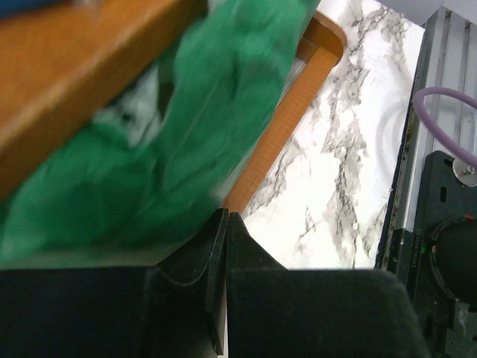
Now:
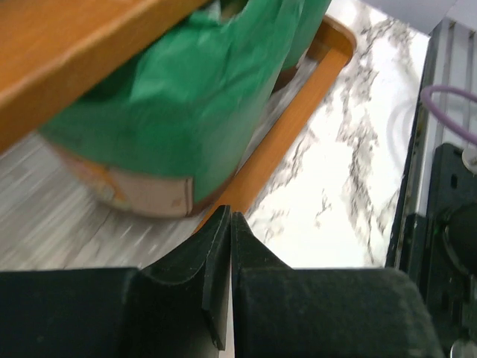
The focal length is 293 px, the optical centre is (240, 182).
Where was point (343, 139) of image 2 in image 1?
[329, 150]
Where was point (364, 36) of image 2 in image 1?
[356, 28]
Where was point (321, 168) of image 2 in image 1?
[305, 183]
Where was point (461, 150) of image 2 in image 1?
[452, 158]
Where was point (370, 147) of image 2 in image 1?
[358, 157]
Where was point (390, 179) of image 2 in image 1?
[378, 193]
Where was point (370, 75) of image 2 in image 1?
[360, 74]
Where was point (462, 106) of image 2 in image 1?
[455, 106]
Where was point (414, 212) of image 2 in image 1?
[401, 228]
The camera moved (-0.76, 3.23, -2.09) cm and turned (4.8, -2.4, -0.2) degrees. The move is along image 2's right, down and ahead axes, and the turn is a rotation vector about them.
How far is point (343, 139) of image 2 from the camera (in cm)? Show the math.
In image 1: (329, 150)
Lens distortion: small
With the camera's turn undone = (329, 150) rotated by (-4.8, 2.4, 0.2) degrees = (342, 175)
Shift in y = 175 - 139 = 36 px
Pixels from centre = 175 - 182 = -7 px
Depth = (focal length * move down - pixels from centre * move ahead) / shift = (293 * 3.23 - (-7) * (-2.09)) / 36 = (946.39 - 14.63) / 36 = 931.76 / 36 = 25.9 cm
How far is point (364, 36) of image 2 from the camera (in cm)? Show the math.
In image 1: (356, 28)
Lens distortion: small
With the camera's turn undone = (356, 28) rotated by (-4.8, 2.4, 0.2) degrees = (366, 56)
Shift in y = 56 - 36 = 20 px
Pixels from centre = 56 - 182 = -126 px
Depth = (focal length * move down - pixels from centre * move ahead) / shift = (293 * 3.23 - (-126) * (-2.09)) / 20 = (946.39 - 263.34) / 20 = 683.05 / 20 = 34.2 cm
